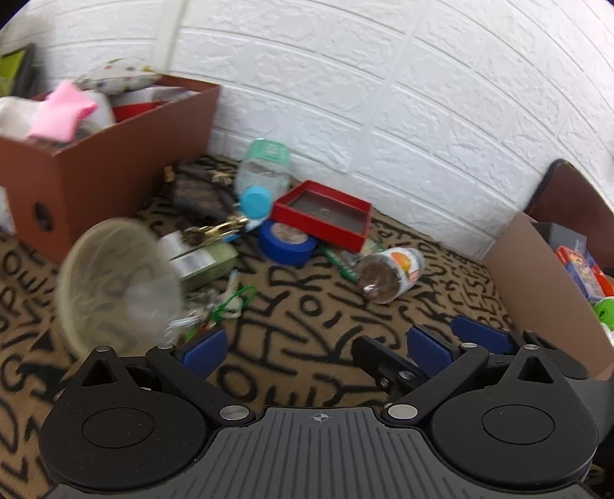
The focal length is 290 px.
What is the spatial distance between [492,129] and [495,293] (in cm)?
25.2

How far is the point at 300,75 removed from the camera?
334mm

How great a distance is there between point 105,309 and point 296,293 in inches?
6.22

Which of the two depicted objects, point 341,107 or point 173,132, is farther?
point 341,107

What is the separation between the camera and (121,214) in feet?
0.70

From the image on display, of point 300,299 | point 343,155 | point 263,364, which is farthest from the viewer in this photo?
point 343,155

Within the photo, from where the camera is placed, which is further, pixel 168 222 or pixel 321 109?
pixel 321 109

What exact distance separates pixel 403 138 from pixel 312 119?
0.438 ft

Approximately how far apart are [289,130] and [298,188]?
0.10 meters

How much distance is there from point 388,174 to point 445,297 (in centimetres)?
20.4

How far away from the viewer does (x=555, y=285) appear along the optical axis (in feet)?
0.90

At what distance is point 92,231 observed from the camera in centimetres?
10.8

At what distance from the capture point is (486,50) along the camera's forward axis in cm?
27.4

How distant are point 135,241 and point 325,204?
0.864 ft

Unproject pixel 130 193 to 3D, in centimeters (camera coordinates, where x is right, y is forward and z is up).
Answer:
(-17.2, 21.5, 6.1)

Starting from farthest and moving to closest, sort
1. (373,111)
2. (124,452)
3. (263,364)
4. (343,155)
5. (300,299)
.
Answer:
(343,155), (373,111), (300,299), (263,364), (124,452)

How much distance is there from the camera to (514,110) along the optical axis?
1.051ft

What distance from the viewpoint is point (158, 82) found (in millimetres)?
309

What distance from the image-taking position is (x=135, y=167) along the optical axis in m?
0.20

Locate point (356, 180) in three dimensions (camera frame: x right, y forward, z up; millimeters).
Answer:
(56, 424, 122)

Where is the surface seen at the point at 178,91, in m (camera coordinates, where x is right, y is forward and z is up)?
(-0.186, 0.297, 0.223)

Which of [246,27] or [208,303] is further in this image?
[246,27]

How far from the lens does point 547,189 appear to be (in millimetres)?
371
